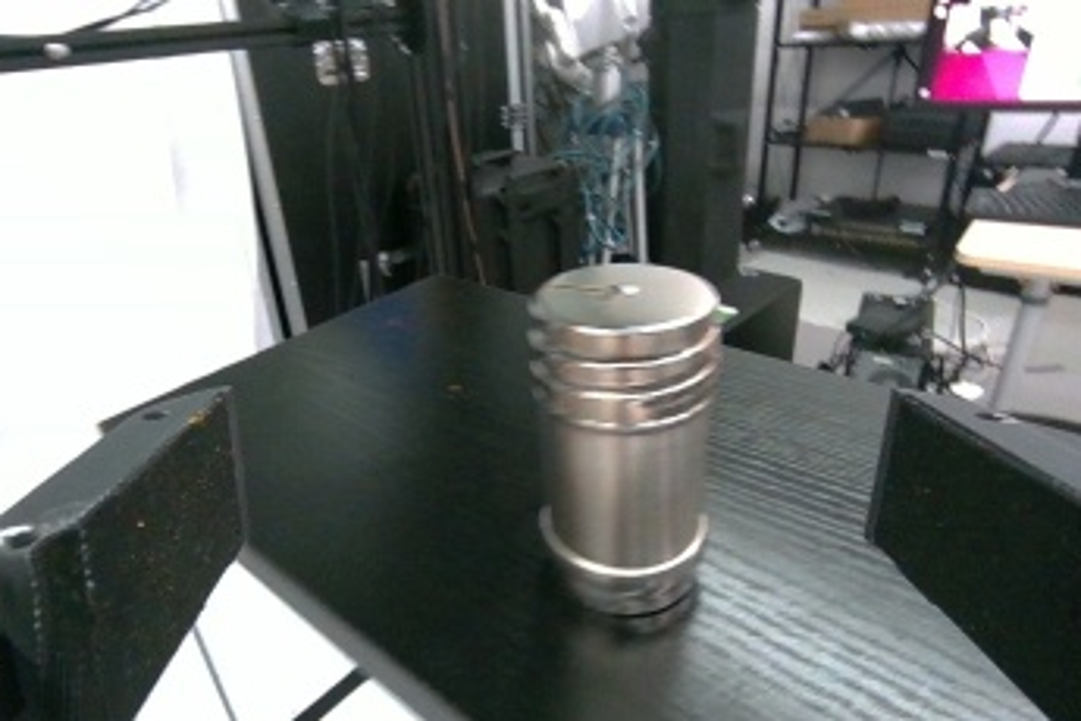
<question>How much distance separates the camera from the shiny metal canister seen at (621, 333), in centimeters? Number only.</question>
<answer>13.7</answer>
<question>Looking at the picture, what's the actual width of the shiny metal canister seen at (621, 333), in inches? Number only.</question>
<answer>1.4</answer>
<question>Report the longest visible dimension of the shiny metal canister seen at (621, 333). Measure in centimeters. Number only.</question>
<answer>8.5</answer>
